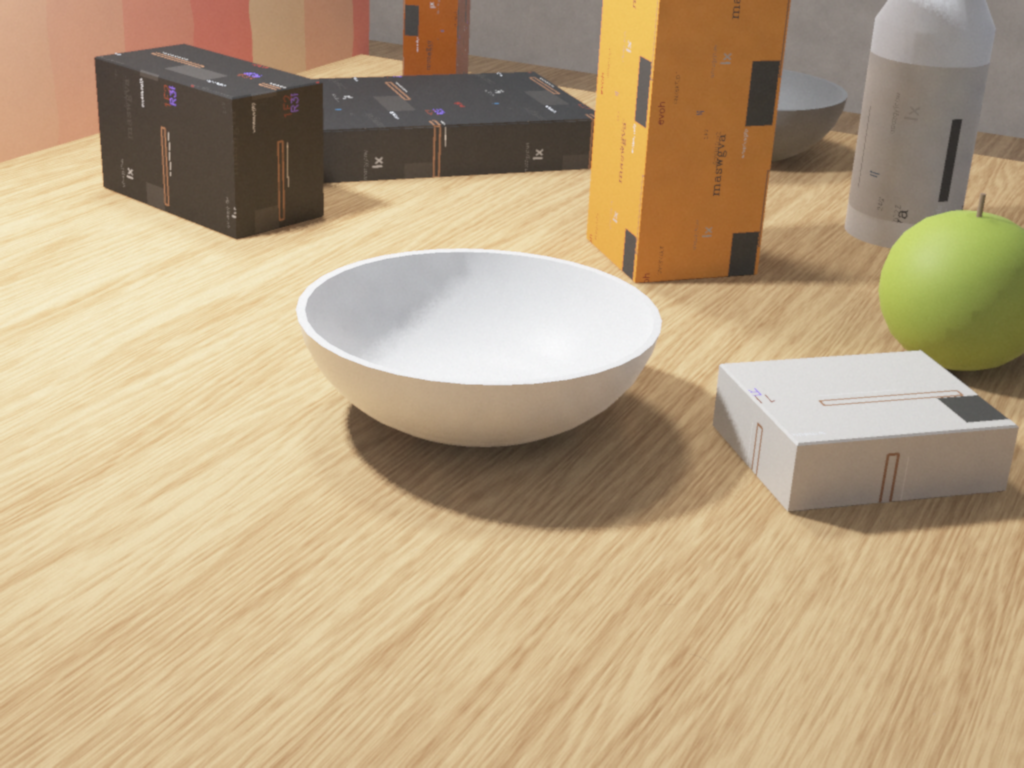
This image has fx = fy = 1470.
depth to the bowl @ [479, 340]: 62.2 centimeters
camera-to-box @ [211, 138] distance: 74.5 centimeters
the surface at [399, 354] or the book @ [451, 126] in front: The surface at [399, 354]
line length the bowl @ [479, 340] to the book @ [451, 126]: 27.9 centimeters
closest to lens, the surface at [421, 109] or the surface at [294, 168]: The surface at [294, 168]
